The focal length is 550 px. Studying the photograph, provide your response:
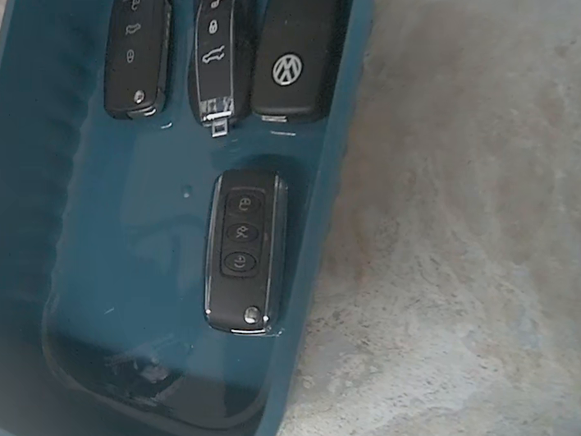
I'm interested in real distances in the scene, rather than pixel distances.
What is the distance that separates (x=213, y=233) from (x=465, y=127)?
108 mm

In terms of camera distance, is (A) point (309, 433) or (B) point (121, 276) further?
(B) point (121, 276)

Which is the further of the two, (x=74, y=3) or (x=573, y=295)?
(x=74, y=3)

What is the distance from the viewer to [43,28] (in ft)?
0.866

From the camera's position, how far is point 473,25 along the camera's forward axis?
0.261 metres

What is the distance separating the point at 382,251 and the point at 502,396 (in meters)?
0.066

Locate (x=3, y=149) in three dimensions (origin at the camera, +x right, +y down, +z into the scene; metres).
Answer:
(-0.140, -0.033, 0.248)

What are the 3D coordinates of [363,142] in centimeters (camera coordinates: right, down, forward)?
(2.7, -3.0, 26.3)

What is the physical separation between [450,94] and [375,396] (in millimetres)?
120

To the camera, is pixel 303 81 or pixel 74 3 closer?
pixel 303 81

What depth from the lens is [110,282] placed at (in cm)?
27.9

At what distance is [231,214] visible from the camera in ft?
0.809

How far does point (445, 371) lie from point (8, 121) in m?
0.220

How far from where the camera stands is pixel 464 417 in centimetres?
23.5

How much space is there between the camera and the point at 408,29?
0.877 ft

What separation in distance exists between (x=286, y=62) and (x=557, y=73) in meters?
0.100

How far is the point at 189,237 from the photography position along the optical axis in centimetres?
27.3

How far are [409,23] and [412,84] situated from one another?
0.025m

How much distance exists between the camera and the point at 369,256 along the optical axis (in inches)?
9.99

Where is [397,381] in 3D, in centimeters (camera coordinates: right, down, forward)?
(4.0, 6.3, 24.2)

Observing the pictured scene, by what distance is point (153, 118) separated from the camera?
288 mm
